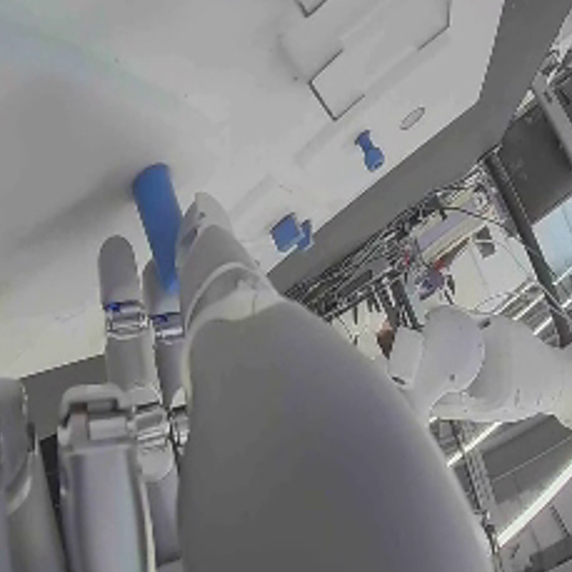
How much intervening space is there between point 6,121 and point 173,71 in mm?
56

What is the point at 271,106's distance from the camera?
0.154 m

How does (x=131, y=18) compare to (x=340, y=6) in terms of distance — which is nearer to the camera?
(x=131, y=18)

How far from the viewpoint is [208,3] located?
0.093 m

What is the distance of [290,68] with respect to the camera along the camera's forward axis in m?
0.140

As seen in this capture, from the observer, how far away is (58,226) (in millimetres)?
127

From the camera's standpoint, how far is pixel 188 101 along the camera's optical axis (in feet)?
0.400

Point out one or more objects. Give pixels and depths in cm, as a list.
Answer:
- small blue peg [153,216]: 12.2 cm

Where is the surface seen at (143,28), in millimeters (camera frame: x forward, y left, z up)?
(86, 40, 63)

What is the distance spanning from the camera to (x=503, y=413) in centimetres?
35.3

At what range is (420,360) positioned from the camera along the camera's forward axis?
1.149 feet

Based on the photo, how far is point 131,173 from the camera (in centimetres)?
13.4

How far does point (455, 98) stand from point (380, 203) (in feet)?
0.658

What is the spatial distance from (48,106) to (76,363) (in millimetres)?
255

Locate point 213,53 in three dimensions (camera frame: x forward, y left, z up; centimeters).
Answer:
(11.0, 2.4, 6.7)

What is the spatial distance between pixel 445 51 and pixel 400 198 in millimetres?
340

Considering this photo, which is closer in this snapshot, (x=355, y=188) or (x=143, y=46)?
(x=143, y=46)
